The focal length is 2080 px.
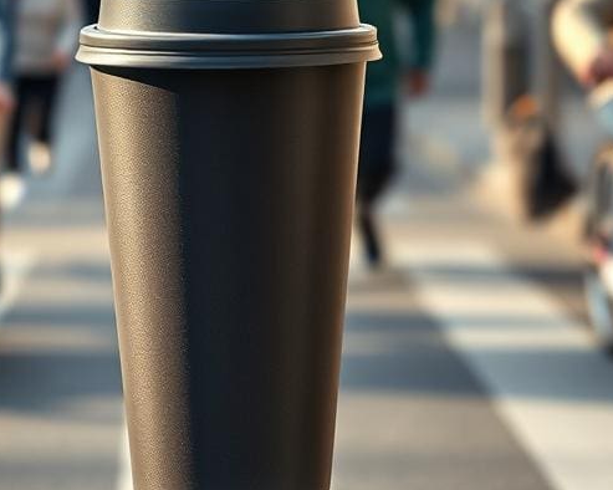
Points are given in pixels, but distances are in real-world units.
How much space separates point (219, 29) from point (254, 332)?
60 centimetres

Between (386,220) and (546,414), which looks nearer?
(546,414)

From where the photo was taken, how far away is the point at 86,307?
29.0 ft

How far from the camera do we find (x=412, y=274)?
32.1ft

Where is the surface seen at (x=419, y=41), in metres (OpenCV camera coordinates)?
(0.51, -0.92, 9.40)

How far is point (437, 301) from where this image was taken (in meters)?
8.99

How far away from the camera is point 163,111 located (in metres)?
3.99

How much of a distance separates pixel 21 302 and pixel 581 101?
10.9 meters

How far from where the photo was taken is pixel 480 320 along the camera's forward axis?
27.8 ft

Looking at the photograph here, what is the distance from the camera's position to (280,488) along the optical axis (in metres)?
4.24

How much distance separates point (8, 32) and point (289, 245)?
3788mm

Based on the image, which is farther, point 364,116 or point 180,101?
point 364,116

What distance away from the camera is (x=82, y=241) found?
36.1 ft

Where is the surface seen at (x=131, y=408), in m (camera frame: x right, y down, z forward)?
(-0.36, 0.33, 4.26)

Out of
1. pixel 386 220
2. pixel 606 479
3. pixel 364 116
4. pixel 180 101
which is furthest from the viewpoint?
pixel 386 220

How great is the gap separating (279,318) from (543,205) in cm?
751

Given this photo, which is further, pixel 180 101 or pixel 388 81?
pixel 388 81

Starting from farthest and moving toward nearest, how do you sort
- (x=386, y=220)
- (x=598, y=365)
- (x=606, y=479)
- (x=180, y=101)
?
(x=386, y=220)
(x=598, y=365)
(x=606, y=479)
(x=180, y=101)

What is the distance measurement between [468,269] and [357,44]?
19.3 feet

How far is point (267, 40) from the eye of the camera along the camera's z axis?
393 cm

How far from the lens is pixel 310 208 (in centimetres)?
407

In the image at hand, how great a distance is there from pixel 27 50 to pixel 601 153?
5645 millimetres

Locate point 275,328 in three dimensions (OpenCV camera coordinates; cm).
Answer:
(-6, 16, 410)
